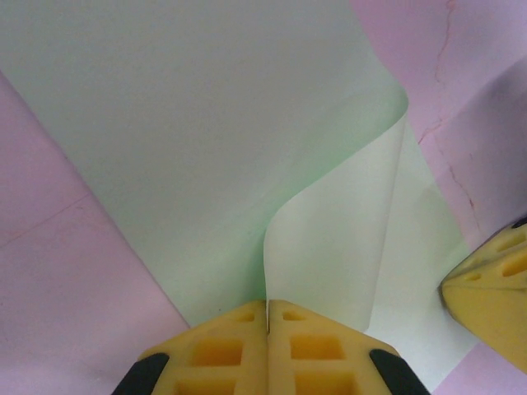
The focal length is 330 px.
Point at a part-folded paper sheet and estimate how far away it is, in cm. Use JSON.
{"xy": [218, 123], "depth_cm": 9.5}
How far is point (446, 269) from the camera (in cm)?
12.5
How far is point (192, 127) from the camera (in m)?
0.092
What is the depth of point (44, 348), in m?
0.082
